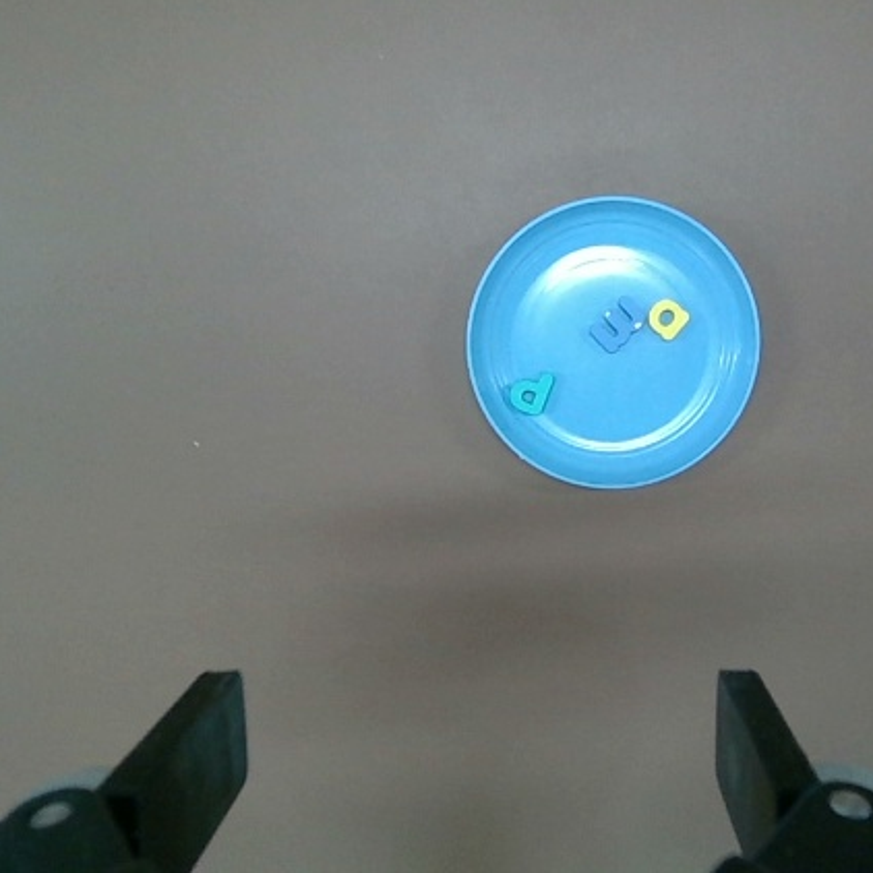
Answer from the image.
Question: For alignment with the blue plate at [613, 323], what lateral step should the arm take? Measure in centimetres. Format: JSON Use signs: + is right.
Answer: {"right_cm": 6.4}

